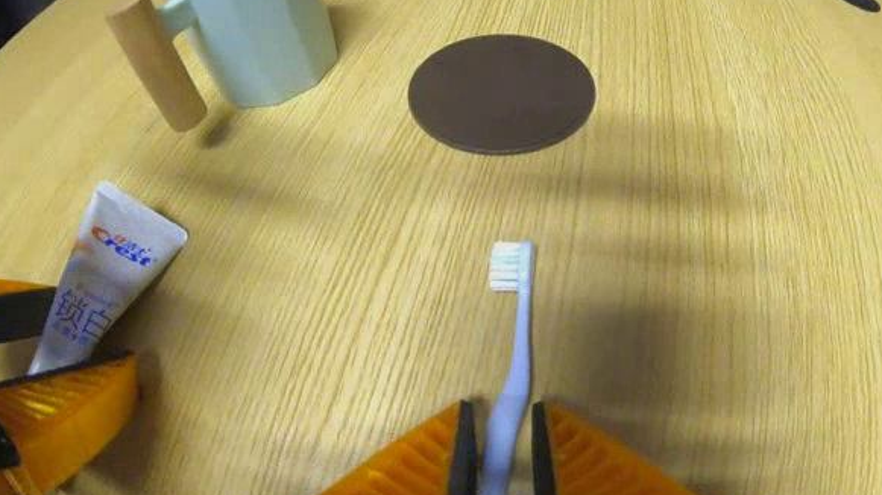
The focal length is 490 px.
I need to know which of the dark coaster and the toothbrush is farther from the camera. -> the dark coaster
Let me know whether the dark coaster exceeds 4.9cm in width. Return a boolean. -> true
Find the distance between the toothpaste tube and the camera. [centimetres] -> 16.1cm
